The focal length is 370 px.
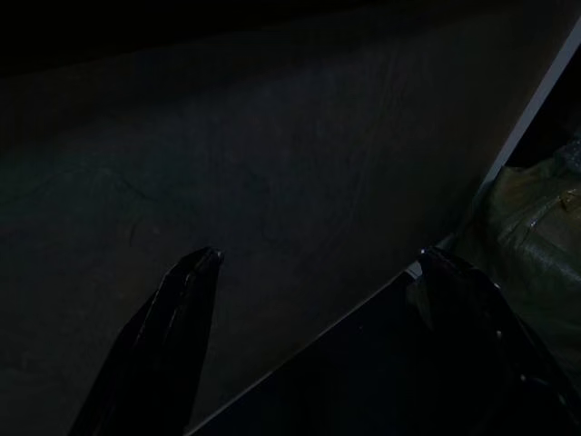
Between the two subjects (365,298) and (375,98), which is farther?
(365,298)

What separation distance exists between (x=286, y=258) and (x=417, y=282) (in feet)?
1.72

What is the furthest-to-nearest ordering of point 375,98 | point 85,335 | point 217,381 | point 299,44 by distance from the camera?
point 217,381 > point 375,98 > point 85,335 > point 299,44

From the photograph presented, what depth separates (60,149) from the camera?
22.4cm

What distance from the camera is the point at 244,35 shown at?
257 mm

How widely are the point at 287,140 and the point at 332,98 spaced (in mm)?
63

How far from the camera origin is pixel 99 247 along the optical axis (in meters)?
0.29

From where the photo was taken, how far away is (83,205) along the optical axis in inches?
10.20

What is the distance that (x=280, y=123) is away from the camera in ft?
1.12

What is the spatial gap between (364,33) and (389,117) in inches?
5.81

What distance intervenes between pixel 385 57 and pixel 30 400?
1.606ft

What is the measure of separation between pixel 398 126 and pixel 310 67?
0.21 meters

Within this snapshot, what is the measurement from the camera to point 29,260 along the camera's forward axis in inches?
10.15

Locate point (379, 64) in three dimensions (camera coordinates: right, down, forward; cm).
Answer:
(8.9, -15.9, 38.5)

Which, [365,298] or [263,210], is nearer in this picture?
[263,210]

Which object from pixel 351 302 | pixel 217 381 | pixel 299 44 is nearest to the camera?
pixel 299 44

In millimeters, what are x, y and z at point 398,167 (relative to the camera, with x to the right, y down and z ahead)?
(160, -75, 569)

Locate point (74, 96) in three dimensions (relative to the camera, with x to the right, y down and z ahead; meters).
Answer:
(-0.126, -0.069, 0.211)

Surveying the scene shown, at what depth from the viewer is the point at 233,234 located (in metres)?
0.40

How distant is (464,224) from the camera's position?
0.84m

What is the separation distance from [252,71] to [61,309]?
25.0 centimetres

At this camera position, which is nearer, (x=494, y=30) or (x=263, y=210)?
(x=263, y=210)

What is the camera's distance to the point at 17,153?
0.21 metres
